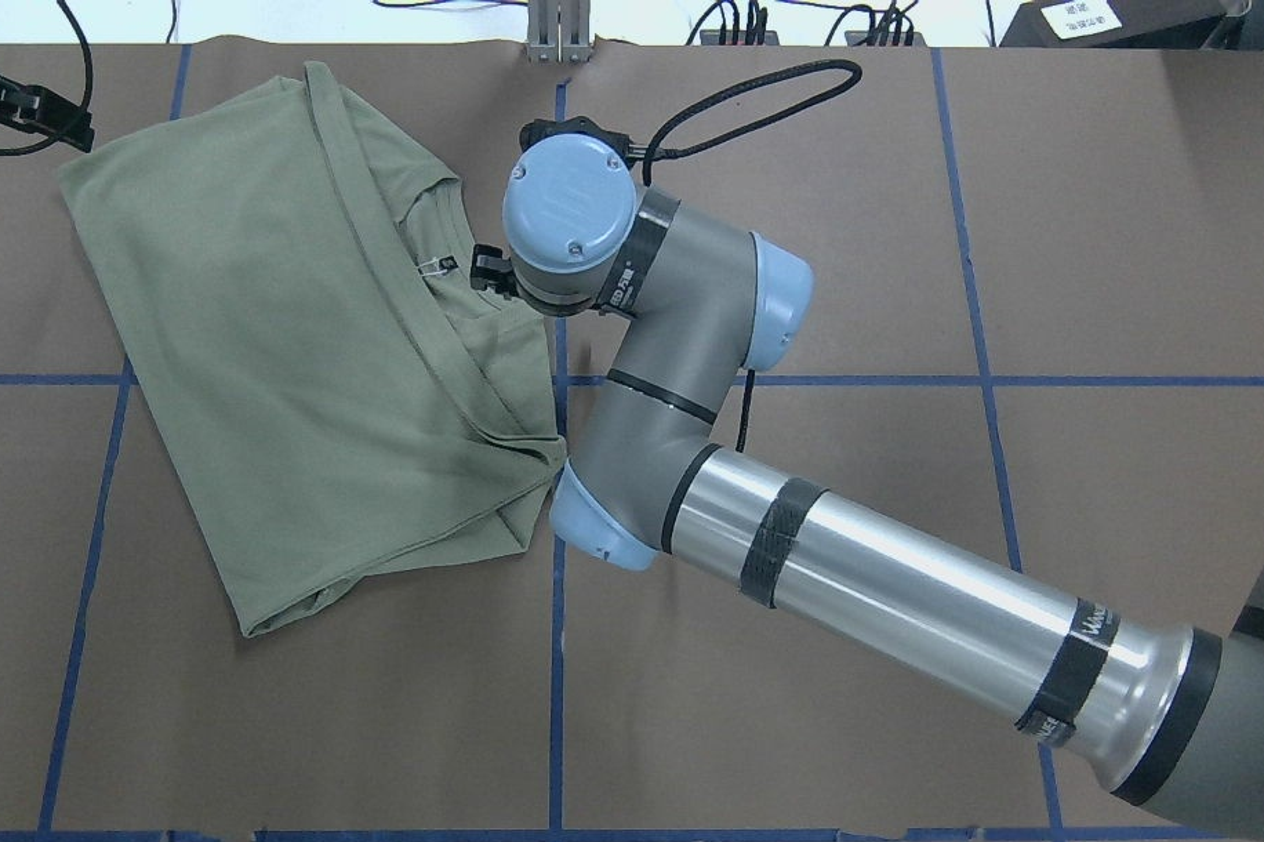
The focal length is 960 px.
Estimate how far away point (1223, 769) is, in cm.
43.9
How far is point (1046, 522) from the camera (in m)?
0.85
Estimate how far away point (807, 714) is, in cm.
79.3
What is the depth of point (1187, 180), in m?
0.98
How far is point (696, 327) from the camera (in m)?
0.58
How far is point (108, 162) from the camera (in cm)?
94.6
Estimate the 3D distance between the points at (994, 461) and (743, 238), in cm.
41.7
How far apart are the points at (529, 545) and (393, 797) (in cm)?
23.2
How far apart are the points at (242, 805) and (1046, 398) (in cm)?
78.8
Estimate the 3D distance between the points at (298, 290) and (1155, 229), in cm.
85.2
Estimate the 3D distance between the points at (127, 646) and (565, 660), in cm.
36.4
